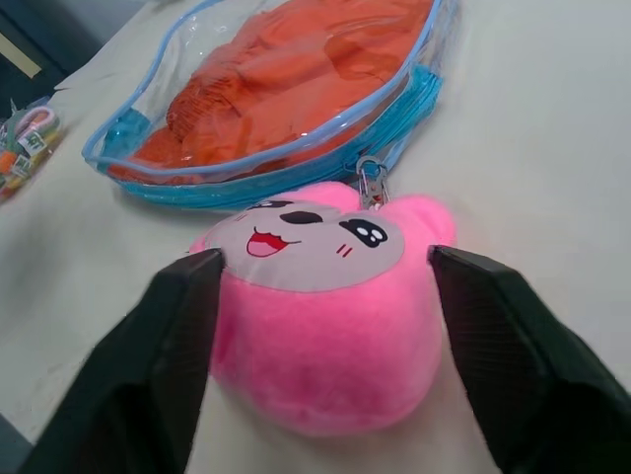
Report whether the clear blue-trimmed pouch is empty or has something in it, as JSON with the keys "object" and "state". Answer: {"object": "clear blue-trimmed pouch", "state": "has something in it"}
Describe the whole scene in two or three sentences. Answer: A pink plush toy with a smiling cartoon face and a metal clasp sits on a pale tabletop between two dark gripper fingers. Behind it lies a clear pouch with blue trim holding something orange. A small bundle of colourful items is partly visible at the left edge.
which one closer to camera, the small metal clasp @ 372,182 or the pink plush charm @ 331,301? Answer: The pink plush charm
Please report the distance between the lens and pixel 367,183. Answer: About 17.7 cm
How much distance separates the camera from pixel 105,196? Answer: About 32.2 cm
Say which is more distant from the camera: pixel 68,225 or pixel 242,238. Answer: Pixel 68,225
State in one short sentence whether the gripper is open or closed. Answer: The gripper's jaws are apart, on either side of the pink plush.
